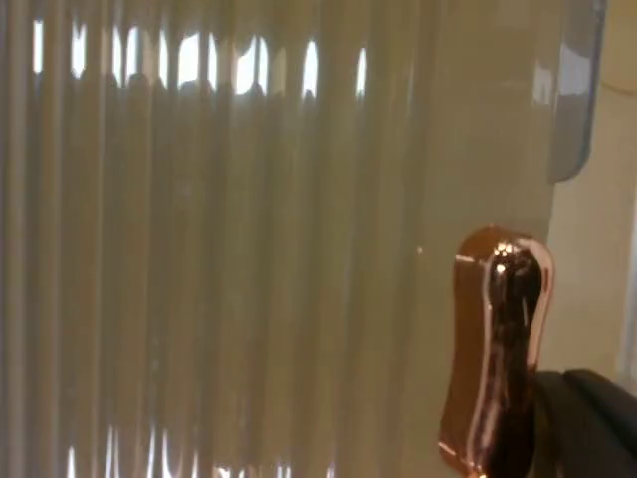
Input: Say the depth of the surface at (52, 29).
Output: approx. 36.7 centimeters
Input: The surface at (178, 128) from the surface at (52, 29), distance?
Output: approx. 10.2 centimeters
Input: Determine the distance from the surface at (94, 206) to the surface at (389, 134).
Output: approx. 18.2 centimeters
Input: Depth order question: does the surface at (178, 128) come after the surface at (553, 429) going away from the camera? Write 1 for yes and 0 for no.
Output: 1
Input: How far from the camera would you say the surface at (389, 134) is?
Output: approx. 32.6 centimeters
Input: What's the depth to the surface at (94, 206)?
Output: approx. 36.9 centimeters
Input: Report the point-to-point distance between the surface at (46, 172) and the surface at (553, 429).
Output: approx. 36.0 centimeters
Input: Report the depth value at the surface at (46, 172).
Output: approx. 38.0 centimeters
